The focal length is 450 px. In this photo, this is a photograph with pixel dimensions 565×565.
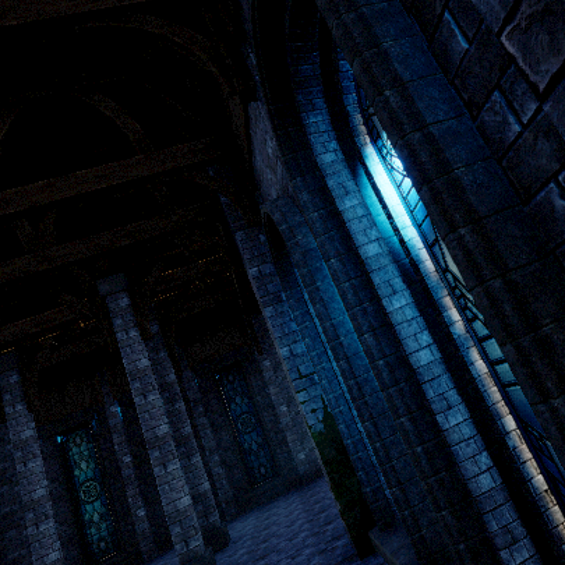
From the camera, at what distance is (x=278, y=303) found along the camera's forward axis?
26.3 feet

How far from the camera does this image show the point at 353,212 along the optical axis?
10.6ft

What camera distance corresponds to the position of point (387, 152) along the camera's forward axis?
317 centimetres

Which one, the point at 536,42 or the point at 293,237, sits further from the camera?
the point at 293,237

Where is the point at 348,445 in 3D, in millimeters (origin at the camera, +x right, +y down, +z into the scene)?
(874, 2058, 5702)

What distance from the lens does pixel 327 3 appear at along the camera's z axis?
5.75 ft

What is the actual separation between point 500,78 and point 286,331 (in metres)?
6.72

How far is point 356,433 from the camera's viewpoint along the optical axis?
18.7 feet

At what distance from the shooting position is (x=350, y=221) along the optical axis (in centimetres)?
321

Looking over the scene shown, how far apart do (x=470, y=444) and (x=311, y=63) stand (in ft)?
9.27

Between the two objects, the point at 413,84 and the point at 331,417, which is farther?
the point at 331,417

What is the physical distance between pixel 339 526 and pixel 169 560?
8.35 meters

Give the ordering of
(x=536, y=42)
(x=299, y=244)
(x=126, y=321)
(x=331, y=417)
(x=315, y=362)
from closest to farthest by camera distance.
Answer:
(x=536, y=42), (x=299, y=244), (x=315, y=362), (x=331, y=417), (x=126, y=321)

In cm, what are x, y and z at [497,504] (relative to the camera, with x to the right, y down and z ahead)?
(132, 135, 263)

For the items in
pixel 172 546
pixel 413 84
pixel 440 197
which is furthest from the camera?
pixel 172 546

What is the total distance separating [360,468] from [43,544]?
11064mm

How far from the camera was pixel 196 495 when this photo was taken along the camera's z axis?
13203mm

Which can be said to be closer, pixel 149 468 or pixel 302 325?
pixel 302 325

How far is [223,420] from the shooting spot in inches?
733

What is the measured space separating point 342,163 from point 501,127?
2.02 metres

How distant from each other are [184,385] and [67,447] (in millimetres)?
4693

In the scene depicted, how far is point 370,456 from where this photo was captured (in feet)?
18.2

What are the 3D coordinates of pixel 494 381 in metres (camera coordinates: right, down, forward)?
(1.41, 0.65, 2.82)
